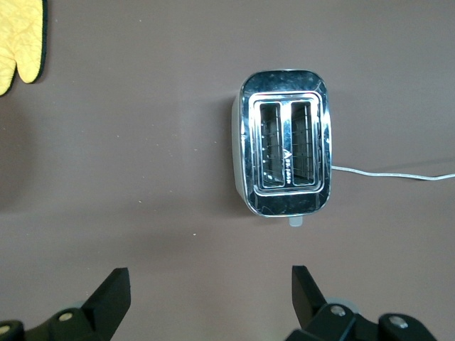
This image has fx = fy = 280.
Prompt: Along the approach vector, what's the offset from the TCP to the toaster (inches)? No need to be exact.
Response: approx. 12in

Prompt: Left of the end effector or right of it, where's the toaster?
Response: right

